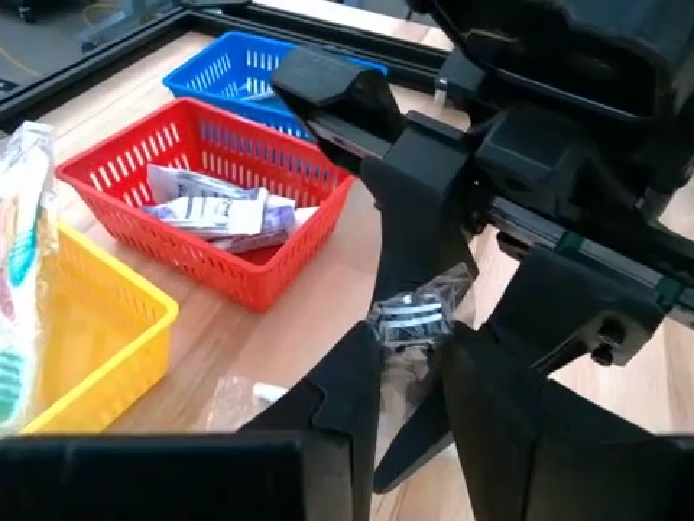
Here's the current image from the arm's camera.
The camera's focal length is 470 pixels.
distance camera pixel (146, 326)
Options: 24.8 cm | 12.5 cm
24.8 cm
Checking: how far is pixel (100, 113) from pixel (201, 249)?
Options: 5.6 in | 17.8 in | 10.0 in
10.0 in
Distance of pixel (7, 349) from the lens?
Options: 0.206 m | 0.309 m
0.206 m
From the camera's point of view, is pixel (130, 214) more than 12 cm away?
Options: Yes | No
Yes
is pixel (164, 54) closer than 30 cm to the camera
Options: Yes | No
No
